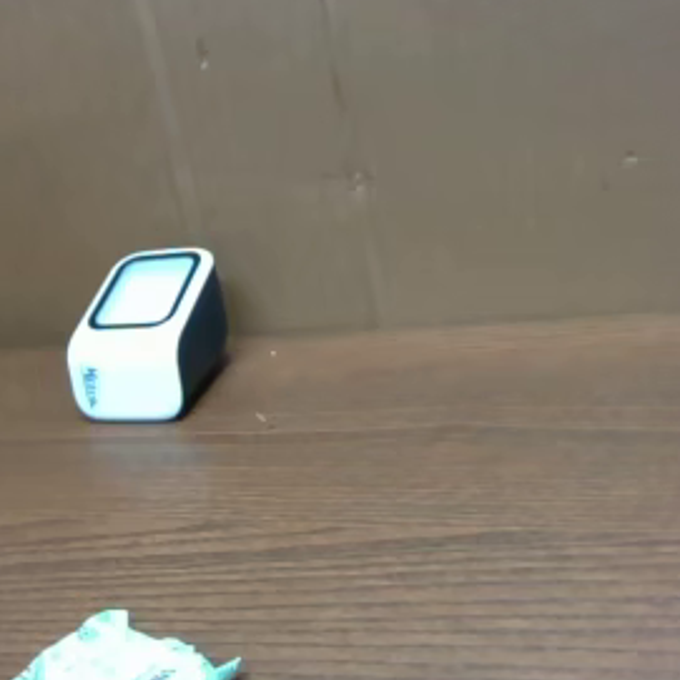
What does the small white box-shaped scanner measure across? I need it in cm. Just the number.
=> 11.0
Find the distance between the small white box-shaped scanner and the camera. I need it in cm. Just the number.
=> 56.2
